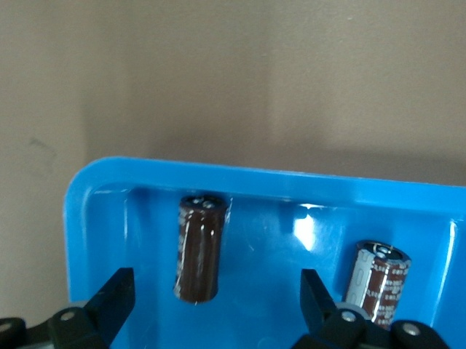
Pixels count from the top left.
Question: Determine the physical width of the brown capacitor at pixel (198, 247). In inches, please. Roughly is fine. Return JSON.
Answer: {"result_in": 1}

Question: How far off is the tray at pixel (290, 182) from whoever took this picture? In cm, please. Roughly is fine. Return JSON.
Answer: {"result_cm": 15}

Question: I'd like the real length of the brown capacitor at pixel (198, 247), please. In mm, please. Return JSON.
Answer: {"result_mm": 66}

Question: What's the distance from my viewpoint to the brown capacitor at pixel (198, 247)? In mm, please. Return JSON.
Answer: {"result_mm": 157}

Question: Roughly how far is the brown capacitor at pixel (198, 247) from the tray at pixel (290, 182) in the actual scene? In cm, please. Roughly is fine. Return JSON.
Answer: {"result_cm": 6}

